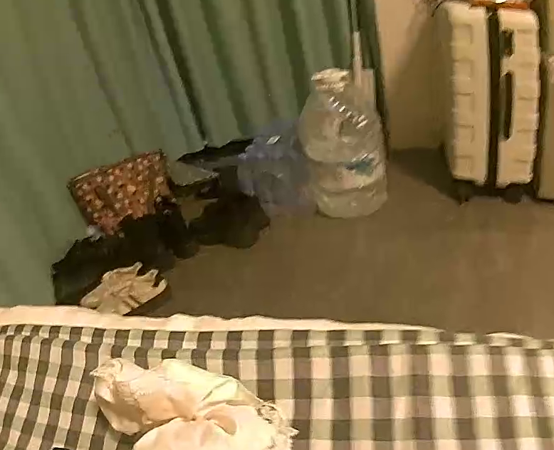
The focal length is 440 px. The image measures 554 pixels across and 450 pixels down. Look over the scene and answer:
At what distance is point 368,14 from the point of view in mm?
1483

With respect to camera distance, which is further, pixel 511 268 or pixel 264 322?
pixel 511 268

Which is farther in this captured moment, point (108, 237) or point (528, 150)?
point (108, 237)

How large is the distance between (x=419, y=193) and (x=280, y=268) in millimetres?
562

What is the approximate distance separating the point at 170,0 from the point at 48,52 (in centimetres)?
59.3

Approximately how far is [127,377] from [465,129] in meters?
1.277

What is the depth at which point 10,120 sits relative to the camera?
111.1 centimetres

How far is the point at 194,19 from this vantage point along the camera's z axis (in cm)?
167.9

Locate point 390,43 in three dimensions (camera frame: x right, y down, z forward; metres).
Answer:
(0.413, -0.697, 1.516)

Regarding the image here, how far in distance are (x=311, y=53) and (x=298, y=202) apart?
0.665 meters

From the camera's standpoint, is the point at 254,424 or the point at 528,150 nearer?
the point at 254,424

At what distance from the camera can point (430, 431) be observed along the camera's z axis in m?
0.164

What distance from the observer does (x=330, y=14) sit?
1564 mm

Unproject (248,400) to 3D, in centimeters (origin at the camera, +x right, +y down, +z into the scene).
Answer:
(-1.2, 7.3, 17.4)

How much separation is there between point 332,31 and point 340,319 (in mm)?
1144

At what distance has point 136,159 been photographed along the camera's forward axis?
1.586 m

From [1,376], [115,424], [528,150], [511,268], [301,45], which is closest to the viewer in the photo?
[115,424]

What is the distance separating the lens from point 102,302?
46.37 inches

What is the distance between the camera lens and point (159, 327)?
0.265 meters

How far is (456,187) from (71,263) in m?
1.261

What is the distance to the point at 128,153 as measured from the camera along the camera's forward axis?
1.675m

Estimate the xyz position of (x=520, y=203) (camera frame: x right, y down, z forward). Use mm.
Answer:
(799, -110, 1301)

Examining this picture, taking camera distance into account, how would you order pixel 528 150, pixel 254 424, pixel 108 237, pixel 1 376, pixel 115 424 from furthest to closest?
pixel 108 237
pixel 528 150
pixel 1 376
pixel 115 424
pixel 254 424
